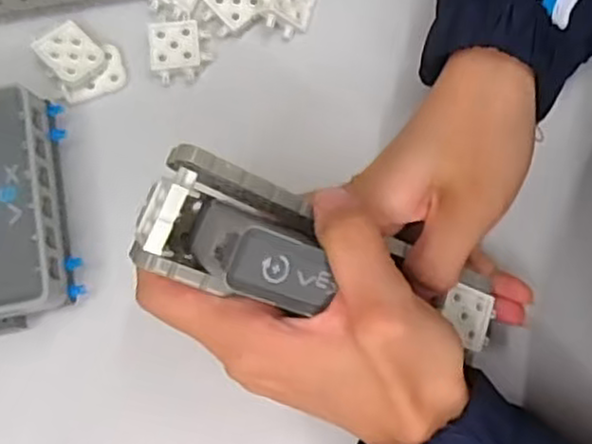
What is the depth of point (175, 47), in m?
0.36
